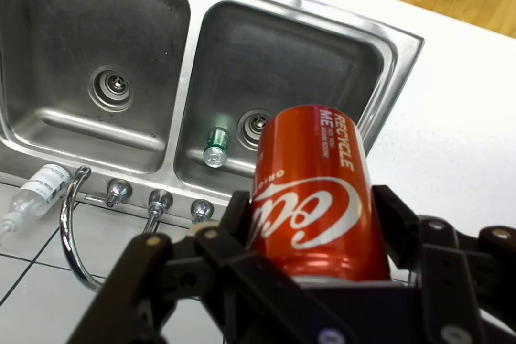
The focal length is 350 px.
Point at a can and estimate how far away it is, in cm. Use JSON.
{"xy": [310, 191], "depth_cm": 13.7}
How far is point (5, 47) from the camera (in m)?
0.717
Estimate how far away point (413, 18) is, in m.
0.621
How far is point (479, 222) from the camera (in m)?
0.846
